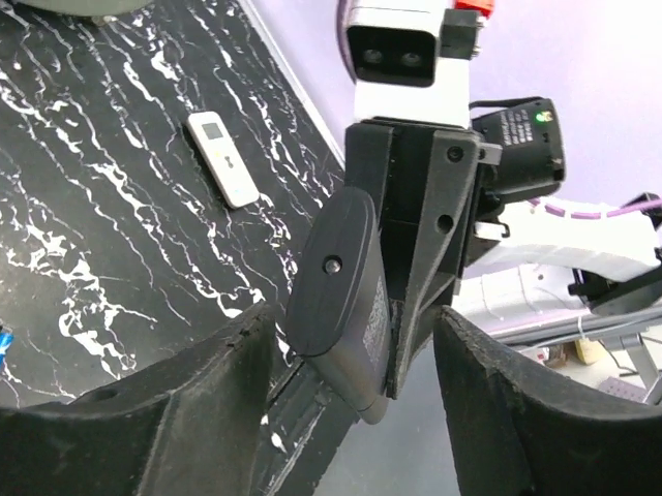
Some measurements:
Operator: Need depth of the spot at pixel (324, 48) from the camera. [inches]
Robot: About 31.9in
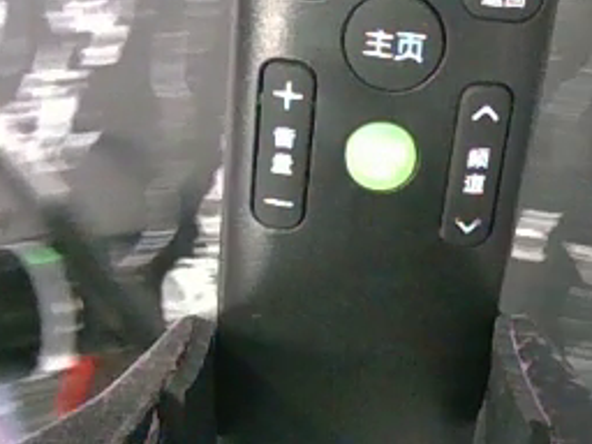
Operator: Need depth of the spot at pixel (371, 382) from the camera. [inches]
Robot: About 5.4in
